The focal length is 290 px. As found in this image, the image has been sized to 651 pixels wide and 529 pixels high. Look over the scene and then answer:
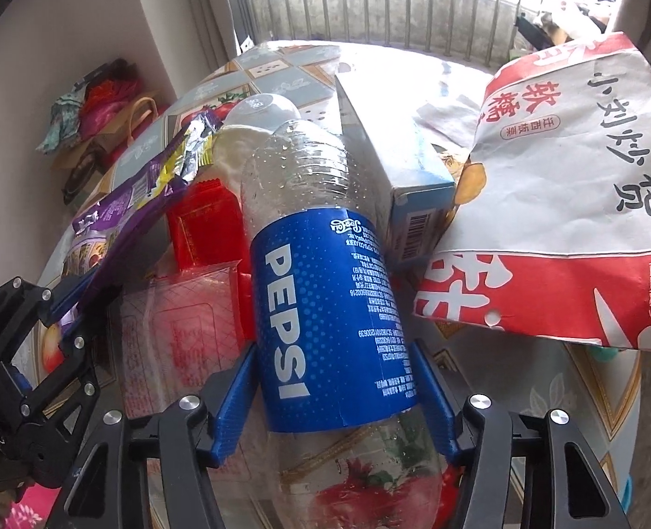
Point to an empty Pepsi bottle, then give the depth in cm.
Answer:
(330,306), 8.8 cm

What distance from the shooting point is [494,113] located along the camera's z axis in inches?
5.22

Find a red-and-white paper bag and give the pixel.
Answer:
[561,194]

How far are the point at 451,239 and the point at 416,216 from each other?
0.066 feet

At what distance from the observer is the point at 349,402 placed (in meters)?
0.075

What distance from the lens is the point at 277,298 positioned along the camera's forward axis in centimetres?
9.3

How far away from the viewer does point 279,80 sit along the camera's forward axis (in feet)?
1.203

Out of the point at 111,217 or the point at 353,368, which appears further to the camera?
the point at 111,217

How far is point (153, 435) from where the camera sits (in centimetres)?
5.8

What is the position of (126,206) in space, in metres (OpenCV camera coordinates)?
(-0.181, -0.055, 0.210)

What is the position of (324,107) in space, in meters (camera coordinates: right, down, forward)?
(-0.003, -0.189, 0.307)

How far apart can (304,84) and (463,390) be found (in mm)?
410

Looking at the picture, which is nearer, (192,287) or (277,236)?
(277,236)

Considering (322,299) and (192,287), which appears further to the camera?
(192,287)

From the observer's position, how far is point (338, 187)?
0.363 ft

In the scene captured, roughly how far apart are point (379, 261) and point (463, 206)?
0.059m

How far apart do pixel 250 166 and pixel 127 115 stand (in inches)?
42.44

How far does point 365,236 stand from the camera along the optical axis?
0.106 m

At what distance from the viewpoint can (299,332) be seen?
8.6 centimetres
